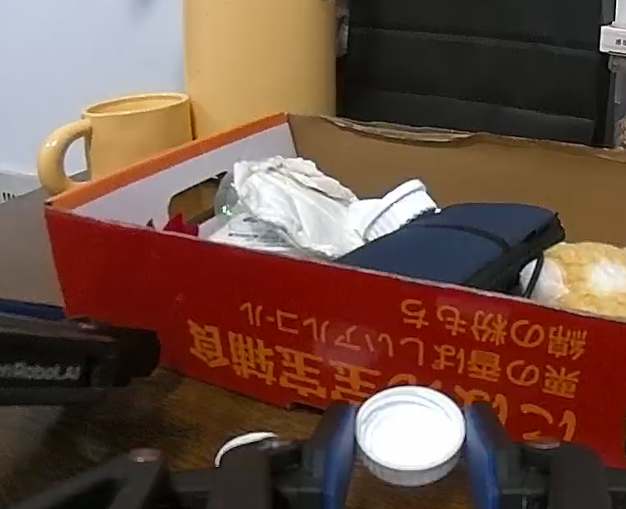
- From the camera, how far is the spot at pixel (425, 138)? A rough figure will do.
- ~41 cm
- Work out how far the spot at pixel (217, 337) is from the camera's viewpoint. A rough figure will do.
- ~24 cm
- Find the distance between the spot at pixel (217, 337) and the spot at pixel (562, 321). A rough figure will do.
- ~13 cm
